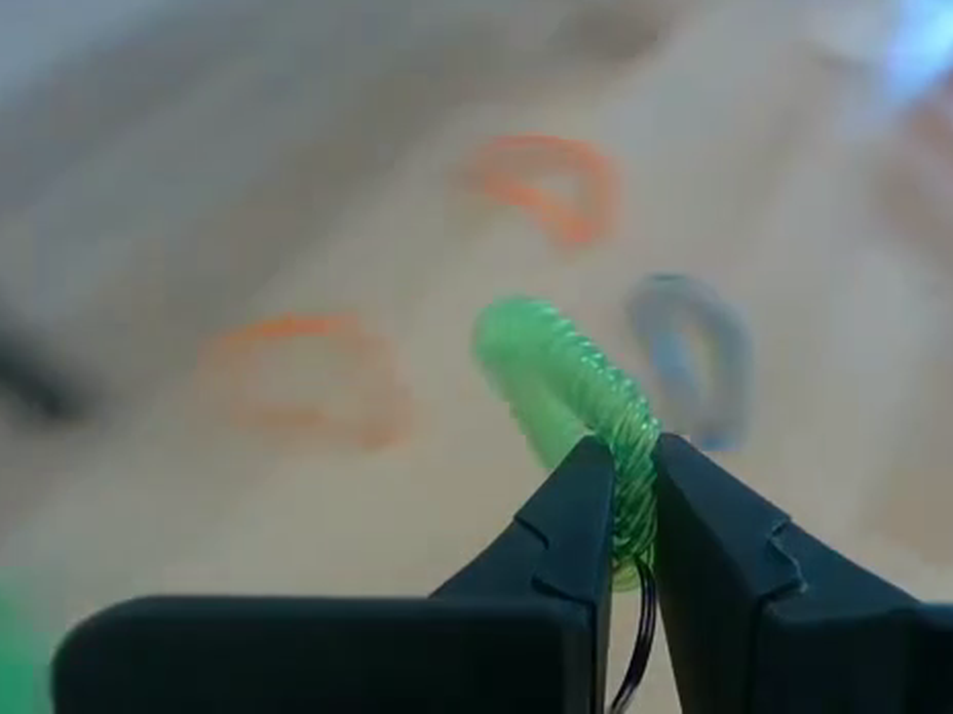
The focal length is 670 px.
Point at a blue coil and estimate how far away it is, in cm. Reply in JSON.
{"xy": [674, 304], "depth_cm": 28.5}
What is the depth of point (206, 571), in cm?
20.8
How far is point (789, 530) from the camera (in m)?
0.072
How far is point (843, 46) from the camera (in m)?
0.384
